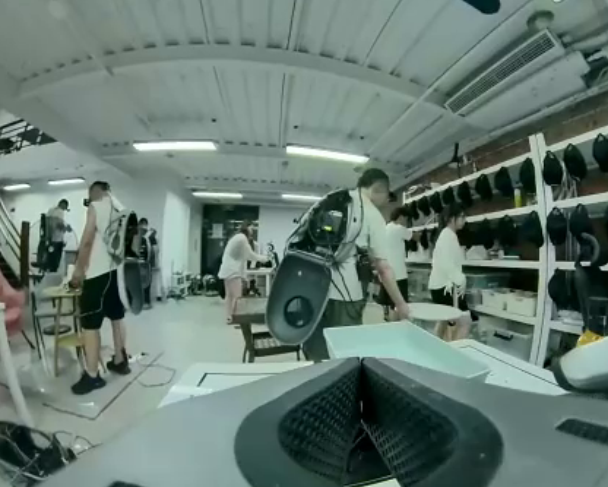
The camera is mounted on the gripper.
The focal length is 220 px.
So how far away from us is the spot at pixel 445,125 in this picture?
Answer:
266.8 centimeters, roughly.
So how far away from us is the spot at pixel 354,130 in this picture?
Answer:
328.3 centimeters, roughly.
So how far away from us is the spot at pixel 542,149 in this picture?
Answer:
100.8 centimeters, roughly.
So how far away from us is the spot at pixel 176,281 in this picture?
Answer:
530.7 centimeters, roughly.
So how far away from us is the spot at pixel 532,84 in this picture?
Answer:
109.4 centimeters, roughly.
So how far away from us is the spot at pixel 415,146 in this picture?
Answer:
349.9 centimeters, roughly.
